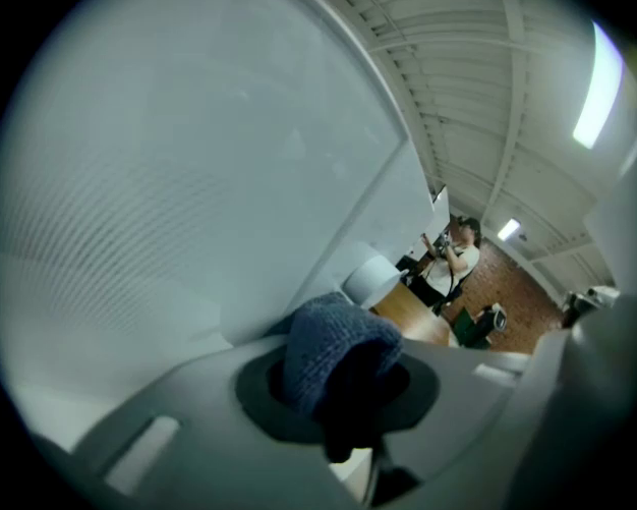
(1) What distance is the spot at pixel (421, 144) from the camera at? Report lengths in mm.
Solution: 2094mm.
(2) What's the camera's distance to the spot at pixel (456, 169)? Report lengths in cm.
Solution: 220.8cm.
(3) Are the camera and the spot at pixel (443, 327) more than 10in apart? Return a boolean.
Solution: True
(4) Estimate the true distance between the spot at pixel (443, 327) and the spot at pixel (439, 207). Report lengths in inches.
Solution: 53.8in.
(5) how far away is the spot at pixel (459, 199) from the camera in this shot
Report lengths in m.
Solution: 3.105m.
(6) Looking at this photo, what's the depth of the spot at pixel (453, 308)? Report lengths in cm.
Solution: 294.9cm.
